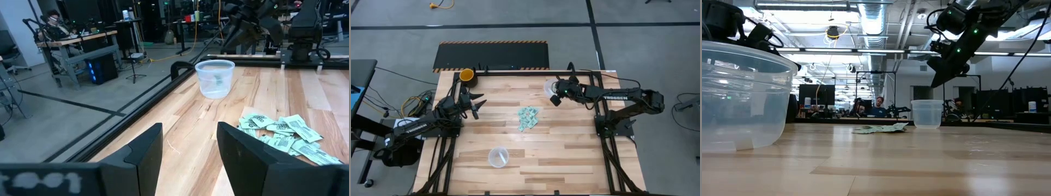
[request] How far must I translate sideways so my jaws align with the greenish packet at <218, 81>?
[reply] 98 millimetres to the right.
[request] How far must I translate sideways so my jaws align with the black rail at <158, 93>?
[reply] 63 millimetres to the left.
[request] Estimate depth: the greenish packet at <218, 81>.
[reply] About 454 millimetres.
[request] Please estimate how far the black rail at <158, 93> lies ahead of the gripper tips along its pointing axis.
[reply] About 402 millimetres.
